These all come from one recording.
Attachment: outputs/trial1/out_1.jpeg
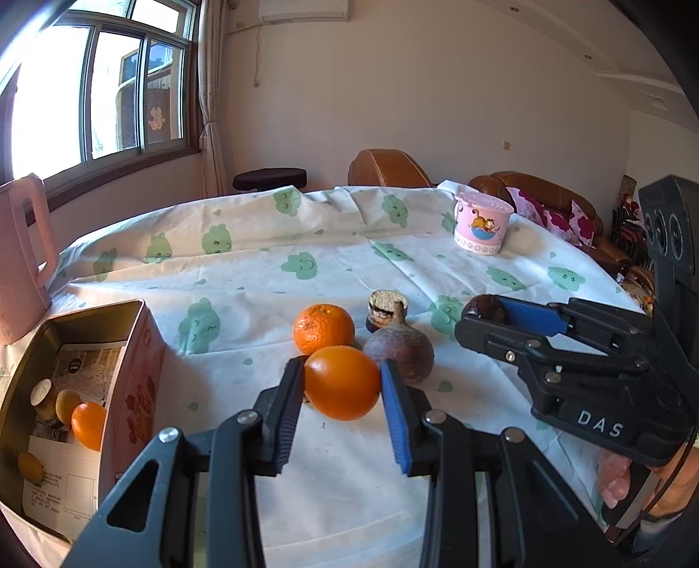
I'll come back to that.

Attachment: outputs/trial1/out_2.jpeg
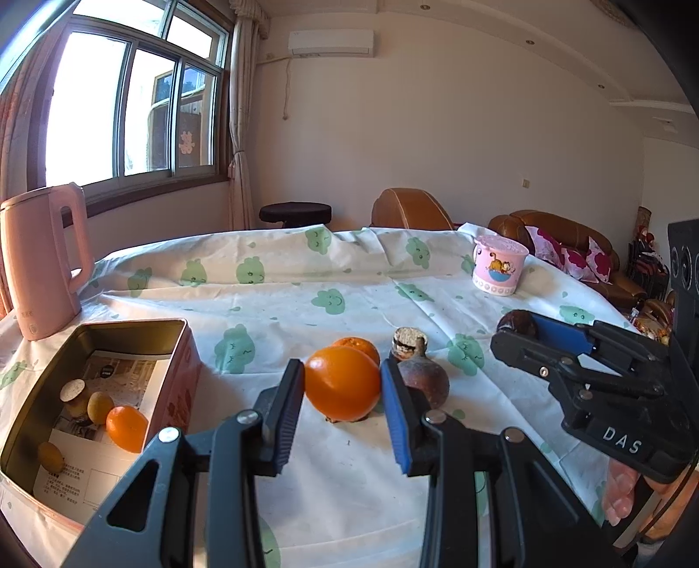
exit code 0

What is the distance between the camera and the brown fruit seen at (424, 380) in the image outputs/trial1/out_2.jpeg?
That's 0.177m.

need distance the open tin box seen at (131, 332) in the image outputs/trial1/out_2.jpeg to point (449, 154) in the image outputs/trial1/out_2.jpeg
Around 2.672m.

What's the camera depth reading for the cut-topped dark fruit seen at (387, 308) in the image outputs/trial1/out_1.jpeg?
Approximately 0.214m.

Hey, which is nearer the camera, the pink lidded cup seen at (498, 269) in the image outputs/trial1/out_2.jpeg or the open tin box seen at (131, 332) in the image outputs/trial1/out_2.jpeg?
The open tin box is nearer.

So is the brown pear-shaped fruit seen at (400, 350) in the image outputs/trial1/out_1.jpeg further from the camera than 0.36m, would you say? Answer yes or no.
no

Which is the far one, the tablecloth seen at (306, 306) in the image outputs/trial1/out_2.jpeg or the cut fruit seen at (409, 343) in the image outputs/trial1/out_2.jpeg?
The tablecloth.

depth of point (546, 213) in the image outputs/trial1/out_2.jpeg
The camera is 2.095m from point (546, 213) in the image outputs/trial1/out_2.jpeg.

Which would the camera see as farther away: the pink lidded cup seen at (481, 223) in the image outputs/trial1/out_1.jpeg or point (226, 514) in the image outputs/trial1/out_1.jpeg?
The pink lidded cup seen at (481, 223) in the image outputs/trial1/out_1.jpeg is further away.

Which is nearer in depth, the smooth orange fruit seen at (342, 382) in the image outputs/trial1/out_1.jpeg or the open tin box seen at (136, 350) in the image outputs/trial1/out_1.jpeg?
Closer: the smooth orange fruit

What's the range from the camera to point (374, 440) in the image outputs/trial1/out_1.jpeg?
Depth: 0.147m.

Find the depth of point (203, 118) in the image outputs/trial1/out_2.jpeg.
Depth: 1.650m.

